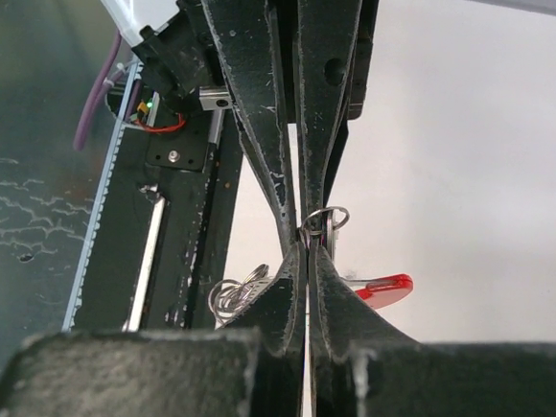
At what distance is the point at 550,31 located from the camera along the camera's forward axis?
24.08 inches

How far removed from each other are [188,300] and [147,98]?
0.873 feet

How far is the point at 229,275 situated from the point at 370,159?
0.769 ft

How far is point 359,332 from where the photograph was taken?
0.242 ft

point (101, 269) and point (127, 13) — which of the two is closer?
point (127, 13)

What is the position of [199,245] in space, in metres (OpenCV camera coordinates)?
(-0.092, 0.045, 0.505)

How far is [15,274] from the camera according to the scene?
0.483 meters

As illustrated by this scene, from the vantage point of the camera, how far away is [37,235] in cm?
49.6

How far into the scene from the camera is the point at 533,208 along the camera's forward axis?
0.529 m

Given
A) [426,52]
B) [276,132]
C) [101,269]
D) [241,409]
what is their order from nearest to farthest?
[241,409], [276,132], [101,269], [426,52]

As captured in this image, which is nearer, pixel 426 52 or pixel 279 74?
pixel 279 74

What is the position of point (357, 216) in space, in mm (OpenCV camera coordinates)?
(101, 10, 519)

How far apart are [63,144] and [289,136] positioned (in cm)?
45.7

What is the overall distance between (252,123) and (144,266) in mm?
385

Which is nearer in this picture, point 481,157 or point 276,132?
point 276,132

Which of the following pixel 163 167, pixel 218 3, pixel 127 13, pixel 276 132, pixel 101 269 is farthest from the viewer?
pixel 163 167

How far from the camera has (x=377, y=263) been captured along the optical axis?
19.81 inches

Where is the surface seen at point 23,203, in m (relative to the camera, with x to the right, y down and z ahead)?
(-0.296, -0.006, 0.505)

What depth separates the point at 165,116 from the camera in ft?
1.759

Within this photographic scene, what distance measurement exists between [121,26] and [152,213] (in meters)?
0.207

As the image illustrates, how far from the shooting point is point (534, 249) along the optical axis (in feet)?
1.685

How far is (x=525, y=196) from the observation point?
21.03 inches

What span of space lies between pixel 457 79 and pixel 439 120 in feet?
0.253
